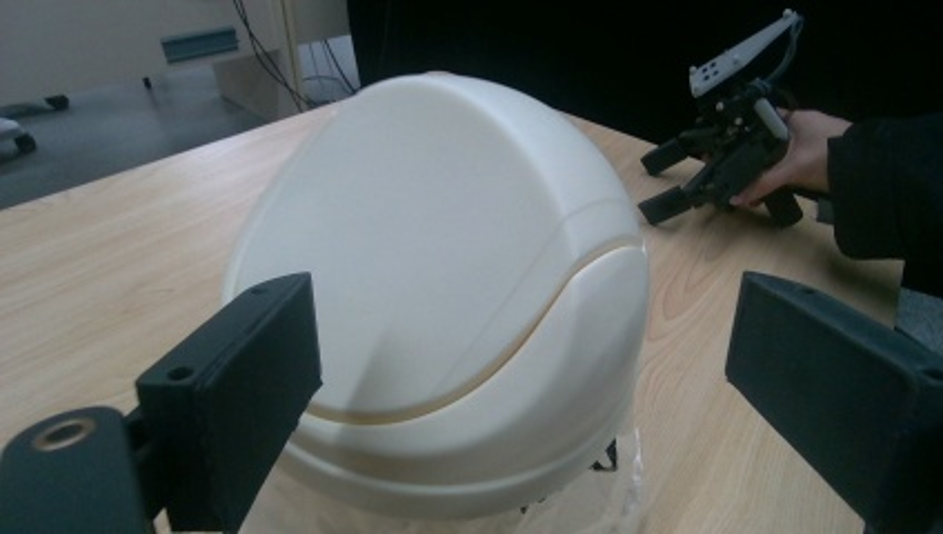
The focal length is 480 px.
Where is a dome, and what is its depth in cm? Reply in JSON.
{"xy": [445, 292], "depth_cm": 12.2}
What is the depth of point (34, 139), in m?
1.596
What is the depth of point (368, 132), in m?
0.143
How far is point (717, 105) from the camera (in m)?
0.402
